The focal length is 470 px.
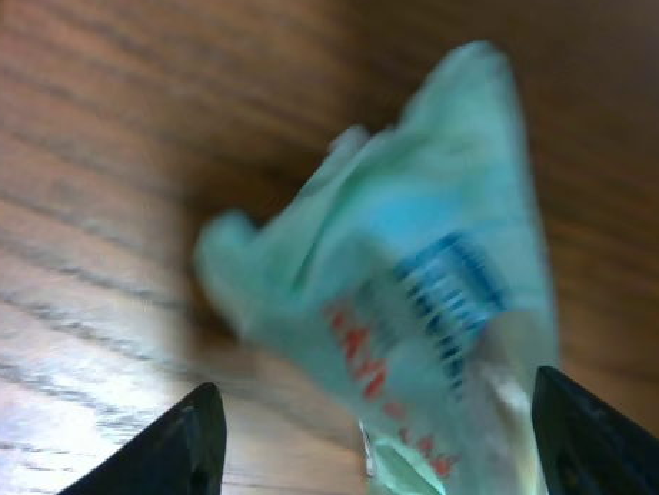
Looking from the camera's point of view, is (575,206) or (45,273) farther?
(575,206)

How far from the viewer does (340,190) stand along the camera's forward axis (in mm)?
111

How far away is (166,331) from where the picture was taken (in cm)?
11.5

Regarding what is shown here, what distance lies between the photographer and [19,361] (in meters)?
0.11

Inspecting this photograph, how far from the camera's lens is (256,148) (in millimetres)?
113

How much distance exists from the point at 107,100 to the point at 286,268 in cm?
5.4

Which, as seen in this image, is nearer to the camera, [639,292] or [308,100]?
[308,100]

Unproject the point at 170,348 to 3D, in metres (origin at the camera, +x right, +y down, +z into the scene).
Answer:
(-0.038, 0.024, 0.116)

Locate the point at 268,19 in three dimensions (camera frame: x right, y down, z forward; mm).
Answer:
(-14, -53, 109)

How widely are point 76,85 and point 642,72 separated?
0.15 m

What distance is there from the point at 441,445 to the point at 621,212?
0.09 metres

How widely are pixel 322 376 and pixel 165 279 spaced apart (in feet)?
0.15

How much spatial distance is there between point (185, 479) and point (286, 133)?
76mm

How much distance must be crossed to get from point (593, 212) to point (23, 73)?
15.0 centimetres

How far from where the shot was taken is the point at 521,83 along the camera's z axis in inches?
4.86

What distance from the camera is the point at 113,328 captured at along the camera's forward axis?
0.370 ft

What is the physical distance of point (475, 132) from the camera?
11.1 centimetres

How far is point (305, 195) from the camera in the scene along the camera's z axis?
115 millimetres

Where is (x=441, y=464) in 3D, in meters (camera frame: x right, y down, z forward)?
(0.029, 0.057, 0.120)

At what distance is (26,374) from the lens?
0.11 m
